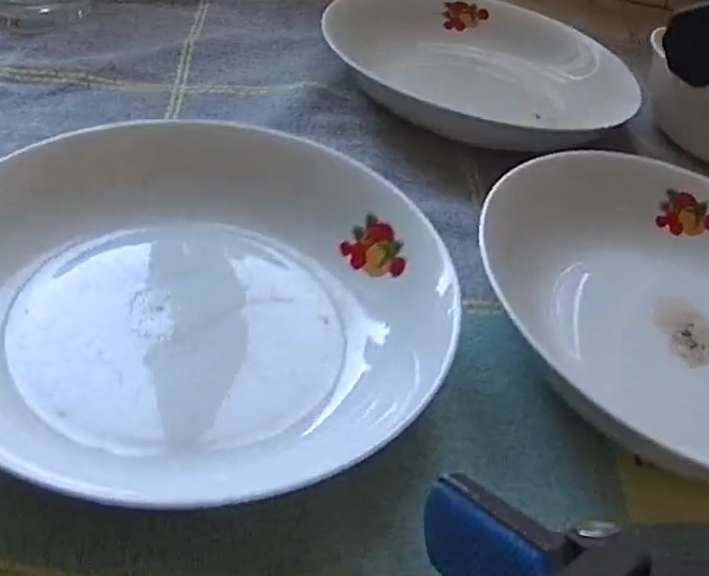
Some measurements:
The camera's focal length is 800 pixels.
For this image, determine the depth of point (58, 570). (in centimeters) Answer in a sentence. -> From where the picture was taken, point (58, 570) is about 19.5 cm away.
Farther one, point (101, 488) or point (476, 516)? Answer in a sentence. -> Seen from the camera, of point (101, 488) and point (476, 516) the further one is point (101, 488).
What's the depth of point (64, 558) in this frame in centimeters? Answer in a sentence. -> Point (64, 558) is at a depth of 19.7 cm.
